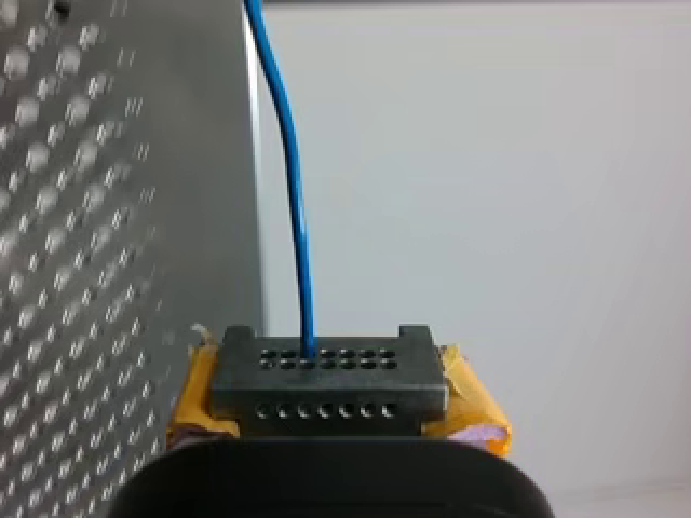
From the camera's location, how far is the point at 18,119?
26.7 centimetres

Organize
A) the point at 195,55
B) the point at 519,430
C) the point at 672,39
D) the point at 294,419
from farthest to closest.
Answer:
1. the point at 519,430
2. the point at 672,39
3. the point at 195,55
4. the point at 294,419

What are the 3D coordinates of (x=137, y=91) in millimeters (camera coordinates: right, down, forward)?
(-87, -70, 270)

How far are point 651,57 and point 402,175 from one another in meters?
0.423

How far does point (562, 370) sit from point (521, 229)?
0.327m

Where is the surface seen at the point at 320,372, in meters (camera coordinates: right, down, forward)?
(-0.004, 0.020, 0.114)

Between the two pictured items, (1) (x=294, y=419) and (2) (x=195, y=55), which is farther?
(2) (x=195, y=55)

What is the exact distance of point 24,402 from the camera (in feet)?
1.076

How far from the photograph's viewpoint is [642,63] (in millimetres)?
1018

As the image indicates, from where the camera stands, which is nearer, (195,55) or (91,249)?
(195,55)

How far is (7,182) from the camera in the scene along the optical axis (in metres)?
0.276

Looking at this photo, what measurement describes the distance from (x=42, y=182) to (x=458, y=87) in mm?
761

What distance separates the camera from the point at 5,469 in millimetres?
341

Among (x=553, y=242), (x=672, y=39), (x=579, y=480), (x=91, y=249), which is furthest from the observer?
(x=579, y=480)

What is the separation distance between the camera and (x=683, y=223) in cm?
117.6

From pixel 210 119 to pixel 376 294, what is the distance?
0.767 m

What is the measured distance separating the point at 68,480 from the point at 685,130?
42.11 inches

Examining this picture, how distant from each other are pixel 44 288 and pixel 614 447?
1344mm

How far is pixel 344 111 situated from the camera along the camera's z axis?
84.5 centimetres

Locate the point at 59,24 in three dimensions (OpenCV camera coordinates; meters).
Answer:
(-0.112, -0.092, 0.254)

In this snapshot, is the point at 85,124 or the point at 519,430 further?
the point at 519,430

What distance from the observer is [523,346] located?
1226 mm

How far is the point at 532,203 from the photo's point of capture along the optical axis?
1.095m
